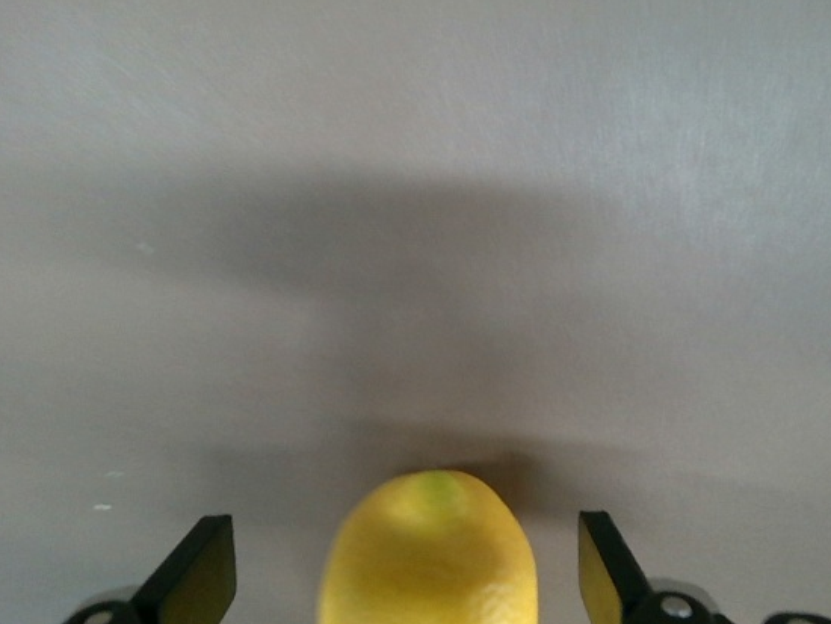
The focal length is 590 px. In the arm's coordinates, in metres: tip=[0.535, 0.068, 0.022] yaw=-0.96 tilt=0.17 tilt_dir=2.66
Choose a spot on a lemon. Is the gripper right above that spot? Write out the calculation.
Lemon: at (429, 579)
Where the gripper would land: (406, 523)
Gap right in the picture ~ 0.010 m
Gap up in the picture ~ -0.001 m
Picture right, in the arm's axes = (cos(yaw), sin(yaw)) = (cos(-0.96), sin(-0.96)) = (0.574, -0.819)
Picture up, in the arm's axes = (-sin(yaw), cos(yaw)) = (0.819, 0.574)
Move = gap right * picture right + gap up * picture up = 0.010 * (0.574, -0.819) + (-0.001) * (0.819, 0.574) = (0.005, -0.009) m
Target = tip + move = (0.535, 0.068) + (0.005, -0.009) = (0.540, 0.059) m
Length of the move = sqrt(0.005**2 + (-0.009)**2) = 0.010 m
Lined up (within 0.02 m)? 0.010 < 0.02, so yes
